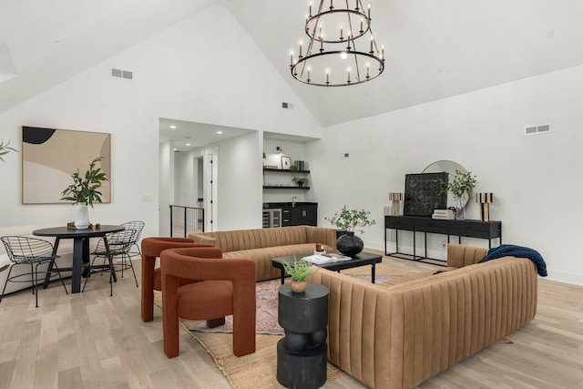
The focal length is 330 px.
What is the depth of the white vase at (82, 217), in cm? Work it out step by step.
Edge pixels: (82, 203), (82, 229)
Physical size ≈ 35.6 cm
Size in the image = 229 − 203 = 26 px
Distance from the camera = focal length × physical size ÷ size in the image = 330 × 35.6 ÷ 26 = 451.8 cm
